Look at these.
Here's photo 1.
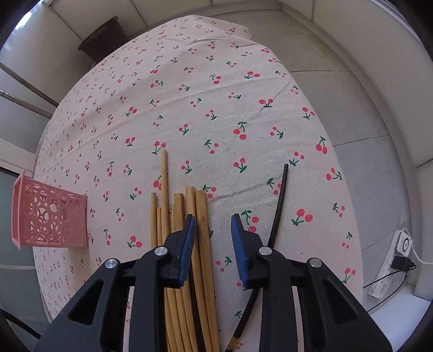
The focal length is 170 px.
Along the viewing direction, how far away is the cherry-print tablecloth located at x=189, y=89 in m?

0.166

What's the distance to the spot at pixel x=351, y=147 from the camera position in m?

0.345

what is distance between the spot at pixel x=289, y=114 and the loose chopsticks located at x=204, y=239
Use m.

0.132

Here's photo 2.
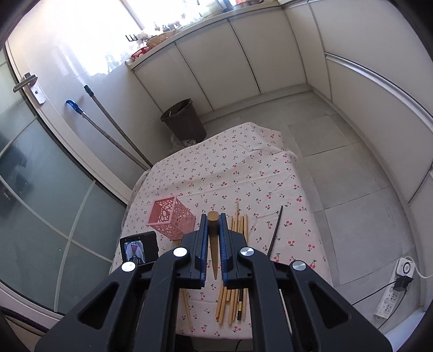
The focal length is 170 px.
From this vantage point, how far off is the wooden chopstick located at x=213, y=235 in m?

0.114

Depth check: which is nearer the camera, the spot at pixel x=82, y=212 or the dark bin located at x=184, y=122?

spot at pixel x=82, y=212

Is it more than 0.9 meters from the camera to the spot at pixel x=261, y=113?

yes

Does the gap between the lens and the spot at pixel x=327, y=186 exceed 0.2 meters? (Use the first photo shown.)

no

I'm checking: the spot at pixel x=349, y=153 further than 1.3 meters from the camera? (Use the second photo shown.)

no

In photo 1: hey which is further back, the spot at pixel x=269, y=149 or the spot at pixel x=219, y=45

spot at pixel x=219, y=45

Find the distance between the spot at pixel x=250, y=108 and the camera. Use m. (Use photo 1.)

0.145

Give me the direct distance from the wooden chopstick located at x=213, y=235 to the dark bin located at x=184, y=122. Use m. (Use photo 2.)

1.049

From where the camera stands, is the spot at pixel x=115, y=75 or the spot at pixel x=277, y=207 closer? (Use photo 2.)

spot at pixel x=277, y=207

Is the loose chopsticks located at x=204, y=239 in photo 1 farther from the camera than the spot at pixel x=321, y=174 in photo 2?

no

